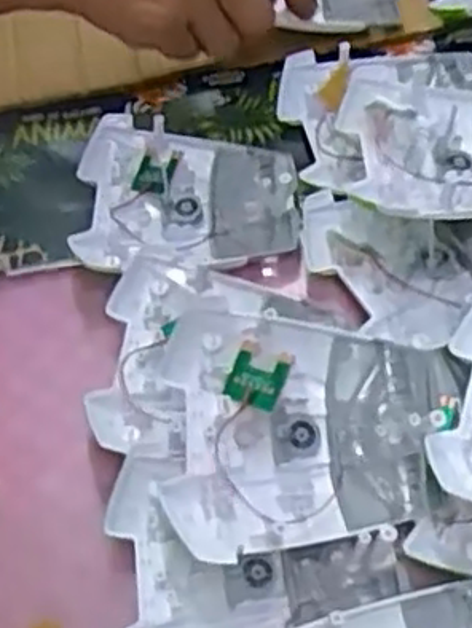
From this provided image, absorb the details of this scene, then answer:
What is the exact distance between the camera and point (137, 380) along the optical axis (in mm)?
436

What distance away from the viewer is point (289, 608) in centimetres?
38.1

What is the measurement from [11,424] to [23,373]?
0.026 m

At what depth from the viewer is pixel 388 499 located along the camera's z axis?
385mm

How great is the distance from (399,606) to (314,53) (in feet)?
1.014

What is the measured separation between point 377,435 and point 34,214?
0.741 feet

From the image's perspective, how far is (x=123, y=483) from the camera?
39.8cm

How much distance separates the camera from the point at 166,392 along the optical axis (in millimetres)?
437

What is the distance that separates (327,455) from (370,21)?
281 mm

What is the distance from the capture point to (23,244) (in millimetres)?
501

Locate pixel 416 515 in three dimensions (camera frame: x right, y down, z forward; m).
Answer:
(0.069, 0.077, 0.384)

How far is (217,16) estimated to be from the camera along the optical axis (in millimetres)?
485

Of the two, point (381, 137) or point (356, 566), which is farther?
point (381, 137)

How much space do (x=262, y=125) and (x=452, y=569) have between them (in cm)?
27.1

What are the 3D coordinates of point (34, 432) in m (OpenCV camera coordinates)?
(-0.090, 0.053, 0.443)

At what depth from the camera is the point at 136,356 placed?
0.438 m

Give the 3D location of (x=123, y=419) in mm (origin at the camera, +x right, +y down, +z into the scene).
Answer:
(-48, 45, 422)

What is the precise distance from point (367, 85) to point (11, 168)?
0.197 meters

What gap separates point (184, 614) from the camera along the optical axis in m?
0.376

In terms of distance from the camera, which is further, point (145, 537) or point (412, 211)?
point (412, 211)
